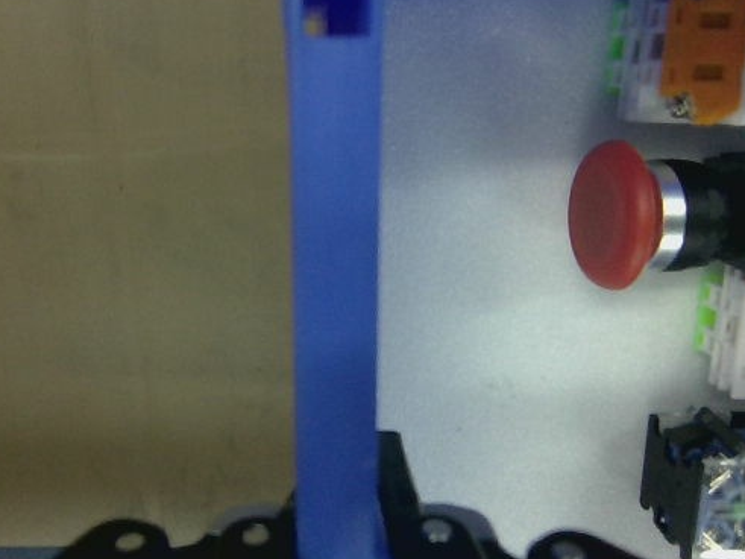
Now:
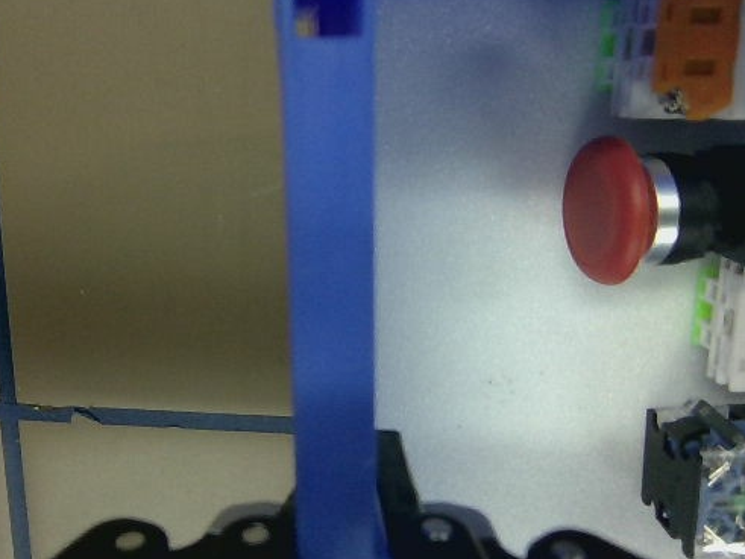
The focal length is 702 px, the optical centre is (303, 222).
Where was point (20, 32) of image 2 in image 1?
out of view
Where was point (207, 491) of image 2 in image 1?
out of view
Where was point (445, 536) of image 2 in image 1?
on the gripper
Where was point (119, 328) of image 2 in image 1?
out of view
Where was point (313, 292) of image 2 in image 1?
moved
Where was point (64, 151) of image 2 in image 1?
out of view
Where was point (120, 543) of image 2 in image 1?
on the gripper
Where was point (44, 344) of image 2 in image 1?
out of view
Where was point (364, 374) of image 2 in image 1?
moved
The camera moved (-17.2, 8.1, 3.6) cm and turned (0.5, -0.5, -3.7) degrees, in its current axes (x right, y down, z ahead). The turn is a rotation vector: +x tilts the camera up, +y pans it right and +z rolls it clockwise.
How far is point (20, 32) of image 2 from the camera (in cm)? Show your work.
In image 1: out of view, so can't triangulate
Depth by eye ≈ 33.1 cm
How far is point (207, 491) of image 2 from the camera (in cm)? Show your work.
In image 1: out of view, so can't triangulate
Depth by eye ≈ 38.7 cm
